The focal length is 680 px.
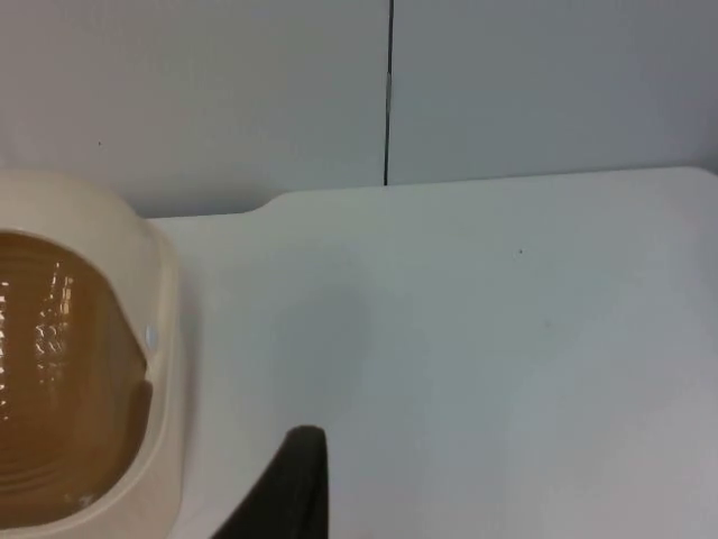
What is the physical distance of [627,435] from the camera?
0.558m

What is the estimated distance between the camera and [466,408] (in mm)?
574

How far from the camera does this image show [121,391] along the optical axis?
41.7 centimetres

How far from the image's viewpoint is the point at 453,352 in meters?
0.610

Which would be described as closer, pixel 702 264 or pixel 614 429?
pixel 614 429

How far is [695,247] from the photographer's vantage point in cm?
68.8

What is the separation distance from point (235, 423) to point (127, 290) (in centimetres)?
18.7

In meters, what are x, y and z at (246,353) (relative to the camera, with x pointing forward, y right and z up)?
(0.610, -0.099, -0.057)

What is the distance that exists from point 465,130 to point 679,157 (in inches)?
9.85

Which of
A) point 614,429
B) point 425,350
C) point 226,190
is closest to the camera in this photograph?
point 614,429

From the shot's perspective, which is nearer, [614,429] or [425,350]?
[614,429]

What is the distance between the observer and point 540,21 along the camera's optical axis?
60.7cm

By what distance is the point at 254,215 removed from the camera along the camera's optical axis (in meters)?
0.721

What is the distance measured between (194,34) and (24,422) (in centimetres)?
36.8

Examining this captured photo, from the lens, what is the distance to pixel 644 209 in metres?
0.723

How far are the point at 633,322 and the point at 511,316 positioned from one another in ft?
0.360

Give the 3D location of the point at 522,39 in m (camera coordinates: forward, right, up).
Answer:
(0.621, 0.148, 0.225)
